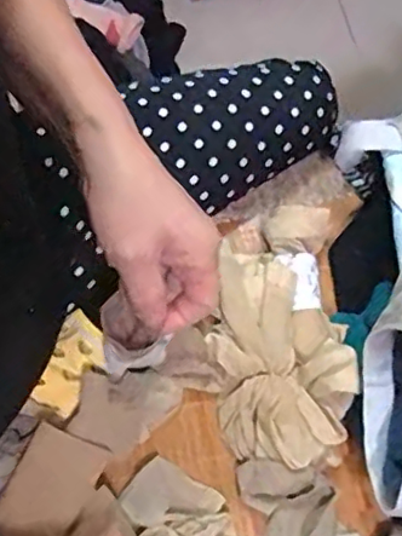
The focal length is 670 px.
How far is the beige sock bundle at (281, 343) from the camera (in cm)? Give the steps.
Edge pixels: (278, 257), (278, 462)
Physical size ≈ 18.0 cm
Size in pixels = 462 - 257 = 205 px
Depth = focal length * physical size / size in pixels = 670 * 18.0 / 205 = 58.8 cm
